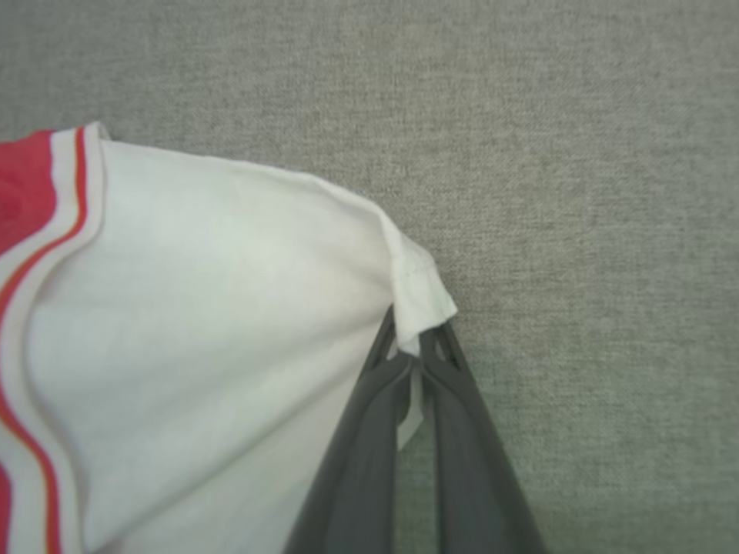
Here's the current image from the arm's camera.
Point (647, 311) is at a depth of 3 in.
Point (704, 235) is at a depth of 3 in.
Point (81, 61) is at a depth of 5 in.
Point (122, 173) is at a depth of 5 in.
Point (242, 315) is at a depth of 4 in.
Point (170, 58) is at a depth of 5 in.
